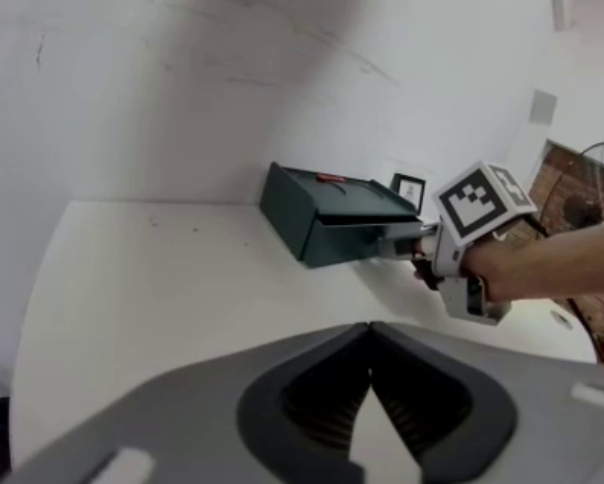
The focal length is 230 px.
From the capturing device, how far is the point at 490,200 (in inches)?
6.15

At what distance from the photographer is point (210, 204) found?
1.132ft

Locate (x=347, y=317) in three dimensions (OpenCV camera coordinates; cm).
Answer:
(4.7, 8.3, 24.2)

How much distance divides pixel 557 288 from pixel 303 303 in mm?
254

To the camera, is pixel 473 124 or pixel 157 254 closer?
pixel 157 254

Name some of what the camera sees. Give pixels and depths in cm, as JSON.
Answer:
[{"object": "box", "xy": [320, 215], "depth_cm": 26.6}]

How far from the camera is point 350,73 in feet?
1.03

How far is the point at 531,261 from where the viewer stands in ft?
0.47

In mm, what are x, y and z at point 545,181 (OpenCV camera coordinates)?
(1611, -376, 961)

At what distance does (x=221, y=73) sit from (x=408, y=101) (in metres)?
0.37

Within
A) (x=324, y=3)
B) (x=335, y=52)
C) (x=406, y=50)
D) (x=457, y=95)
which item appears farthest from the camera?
(x=457, y=95)

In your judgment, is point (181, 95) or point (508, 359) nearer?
point (508, 359)

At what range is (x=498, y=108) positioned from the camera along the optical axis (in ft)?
1.98

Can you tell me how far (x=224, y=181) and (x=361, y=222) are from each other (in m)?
0.21

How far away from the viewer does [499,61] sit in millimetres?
445

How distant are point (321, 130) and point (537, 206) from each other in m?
1.70

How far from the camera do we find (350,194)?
1.206ft

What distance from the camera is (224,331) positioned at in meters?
0.20
